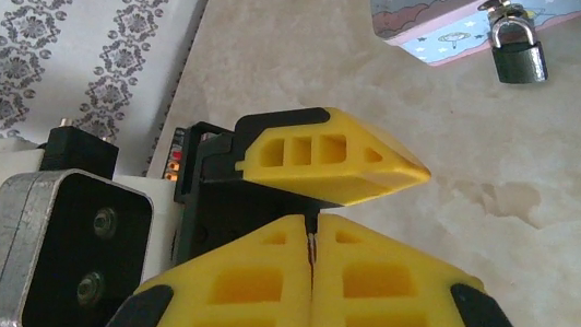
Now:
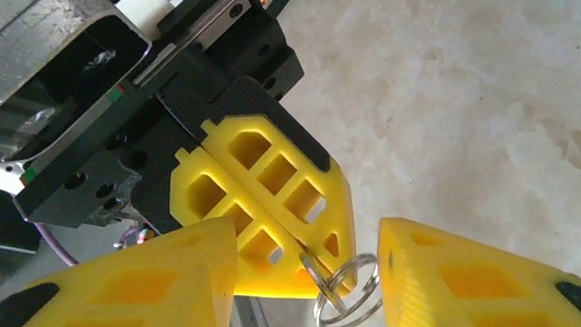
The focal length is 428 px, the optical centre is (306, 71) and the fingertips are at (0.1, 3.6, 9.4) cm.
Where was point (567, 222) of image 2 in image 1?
[516, 270]
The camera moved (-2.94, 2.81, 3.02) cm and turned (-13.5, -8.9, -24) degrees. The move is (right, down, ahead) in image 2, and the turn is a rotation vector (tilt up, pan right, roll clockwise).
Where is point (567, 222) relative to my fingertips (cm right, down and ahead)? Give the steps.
Same point in image 1: (516, 270)
Lens distortion: small
Corrected for the turn = (516, 270) rotated by (13.5, 8.9, 24) degrees = (498, 247)
Shift in x = 498 - 567 = -69 px
Pixels from centre = 498 - 306 = 192 px
Depth = (focal length * move right - pixels from centre * move ahead) / shift = (428 * (-2.94) - 192 * 3.02) / (-69) = (-1258.32 - 579.84) / (-69) = -1838.16 / (-69) = 26.6 cm
Right of the camera ≈ 16.4 cm
Down from the camera ≈ 9.5 cm
From the fingertips = (right, down, depth) - fingertips = (16.4, 9.5, 26.6) - (0.1, 3.6, 9.4) = (16.3, 5.9, 17.2) cm
Between the fingers? no
